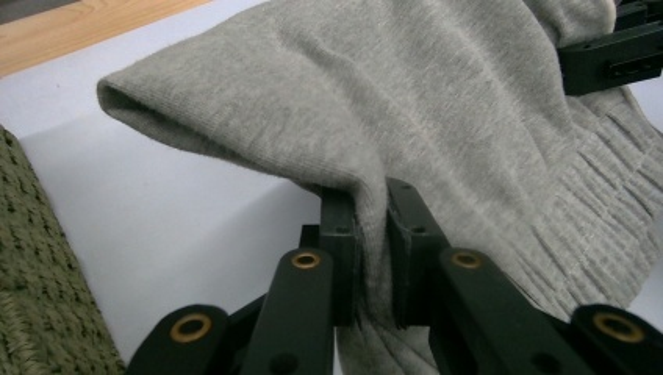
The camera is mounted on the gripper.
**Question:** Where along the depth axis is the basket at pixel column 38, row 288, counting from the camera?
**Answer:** The camera is 16.1 cm from the basket at pixel column 38, row 288.

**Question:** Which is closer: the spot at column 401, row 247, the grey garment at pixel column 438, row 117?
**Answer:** The spot at column 401, row 247 is closer to the camera.

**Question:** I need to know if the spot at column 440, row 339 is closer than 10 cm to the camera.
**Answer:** Yes.

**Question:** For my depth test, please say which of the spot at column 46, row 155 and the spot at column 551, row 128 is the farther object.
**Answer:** It would be the spot at column 46, row 155.

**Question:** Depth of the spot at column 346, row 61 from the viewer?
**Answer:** 10.1 cm from the camera.

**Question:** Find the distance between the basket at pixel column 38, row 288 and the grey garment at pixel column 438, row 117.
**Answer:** About 19.8 cm.

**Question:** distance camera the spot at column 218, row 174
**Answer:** The spot at column 218, row 174 sits about 25.8 cm away.

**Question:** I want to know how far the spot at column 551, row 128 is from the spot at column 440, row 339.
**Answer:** Estimated: 13.3 cm.

